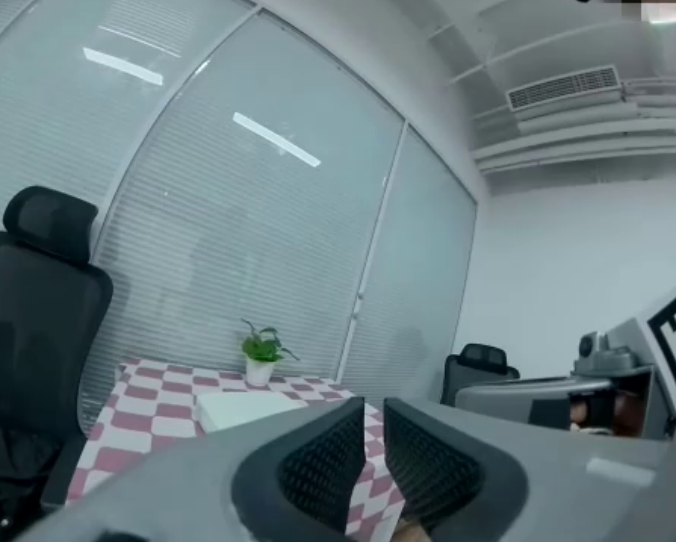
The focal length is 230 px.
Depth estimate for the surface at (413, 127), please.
approximately 1.42 m

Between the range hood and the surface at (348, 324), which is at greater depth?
range hood not found

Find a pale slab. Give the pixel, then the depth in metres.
(256, 409), 0.51 m

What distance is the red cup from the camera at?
not in view

